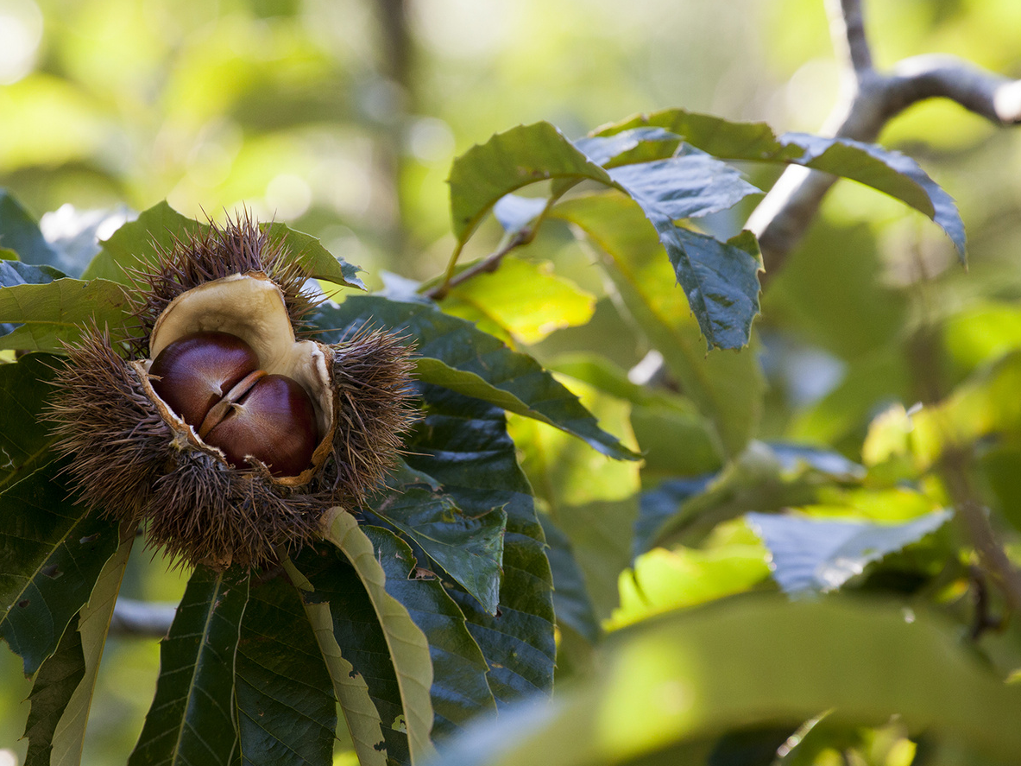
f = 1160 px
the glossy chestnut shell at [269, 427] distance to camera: 0.258 meters.
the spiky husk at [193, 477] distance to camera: 0.249 meters.
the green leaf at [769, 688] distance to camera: 0.180 meters.
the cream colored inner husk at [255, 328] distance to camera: 0.272 meters.
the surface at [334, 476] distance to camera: 0.263 meters.
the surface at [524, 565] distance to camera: 0.274 meters.
